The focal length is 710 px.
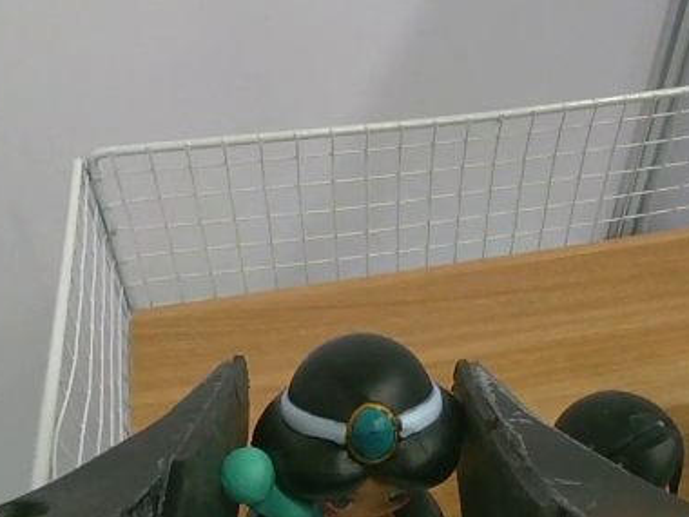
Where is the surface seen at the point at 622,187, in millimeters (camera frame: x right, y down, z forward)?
(379, -96, 958)

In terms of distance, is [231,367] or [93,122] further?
[93,122]

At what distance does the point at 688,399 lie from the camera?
24.5 cm

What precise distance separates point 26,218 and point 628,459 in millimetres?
372

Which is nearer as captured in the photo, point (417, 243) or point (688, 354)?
point (688, 354)

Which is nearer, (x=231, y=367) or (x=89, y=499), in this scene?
(x=89, y=499)

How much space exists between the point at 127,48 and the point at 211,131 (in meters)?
0.078

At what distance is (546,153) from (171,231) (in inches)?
18.11

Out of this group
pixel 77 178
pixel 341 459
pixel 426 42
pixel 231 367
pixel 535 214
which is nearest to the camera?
pixel 341 459

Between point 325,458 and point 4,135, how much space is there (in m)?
0.355

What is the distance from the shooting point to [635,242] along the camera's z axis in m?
0.319

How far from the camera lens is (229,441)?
0.119 meters

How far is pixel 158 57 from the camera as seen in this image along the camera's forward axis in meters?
0.434

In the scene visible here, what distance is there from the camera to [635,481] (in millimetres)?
82

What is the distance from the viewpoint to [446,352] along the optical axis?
266 millimetres

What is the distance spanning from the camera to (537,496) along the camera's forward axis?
0.253ft

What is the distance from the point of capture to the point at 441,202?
0.686 m

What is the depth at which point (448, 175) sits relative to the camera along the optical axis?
0.674 meters

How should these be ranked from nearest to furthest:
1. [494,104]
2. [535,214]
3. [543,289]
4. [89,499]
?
[89,499] < [543,289] < [494,104] < [535,214]

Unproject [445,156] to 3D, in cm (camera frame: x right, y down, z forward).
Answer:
(9.4, -9.4, 66.5)

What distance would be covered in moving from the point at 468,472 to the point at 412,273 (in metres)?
0.187

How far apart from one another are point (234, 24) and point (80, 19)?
9.6 cm

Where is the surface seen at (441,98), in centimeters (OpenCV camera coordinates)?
(8.5, -13.8, 62.2)
